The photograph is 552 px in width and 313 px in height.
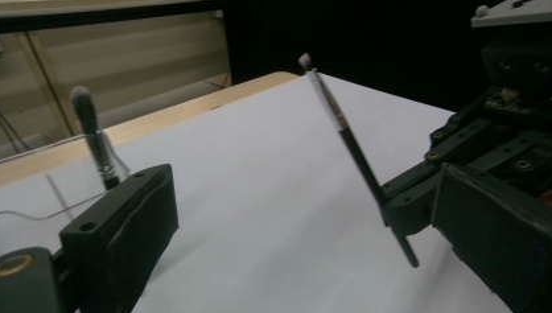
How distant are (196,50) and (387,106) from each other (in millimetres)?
1448

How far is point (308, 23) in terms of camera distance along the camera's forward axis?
1.25m

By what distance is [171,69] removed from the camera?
1.60 m

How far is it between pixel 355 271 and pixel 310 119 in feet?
0.89

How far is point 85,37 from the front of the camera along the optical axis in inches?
48.70

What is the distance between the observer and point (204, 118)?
45.5 centimetres

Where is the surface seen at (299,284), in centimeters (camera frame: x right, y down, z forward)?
(1.8, 10.2, 22.7)

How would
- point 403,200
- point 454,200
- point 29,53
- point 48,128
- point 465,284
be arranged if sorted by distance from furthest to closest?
point 48,128 → point 29,53 → point 465,284 → point 403,200 → point 454,200

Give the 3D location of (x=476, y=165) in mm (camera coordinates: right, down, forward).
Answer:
(106, 5, 150)

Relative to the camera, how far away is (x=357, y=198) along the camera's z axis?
311mm

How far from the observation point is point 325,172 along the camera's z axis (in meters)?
0.35

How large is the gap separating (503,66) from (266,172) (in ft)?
0.79

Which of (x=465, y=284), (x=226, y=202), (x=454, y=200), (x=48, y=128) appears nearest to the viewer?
(x=454, y=200)

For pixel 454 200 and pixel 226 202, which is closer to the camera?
pixel 454 200

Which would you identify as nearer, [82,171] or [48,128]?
[82,171]

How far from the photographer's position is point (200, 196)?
12.14 inches

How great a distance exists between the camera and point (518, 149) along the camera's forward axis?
0.15 meters

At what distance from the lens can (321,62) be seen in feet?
4.19

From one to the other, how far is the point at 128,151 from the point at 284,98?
278mm

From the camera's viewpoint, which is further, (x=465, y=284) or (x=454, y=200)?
(x=465, y=284)

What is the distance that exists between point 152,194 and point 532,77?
202mm

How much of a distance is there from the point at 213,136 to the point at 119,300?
357 millimetres

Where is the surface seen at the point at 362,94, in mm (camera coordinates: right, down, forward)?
(165, -119, 547)
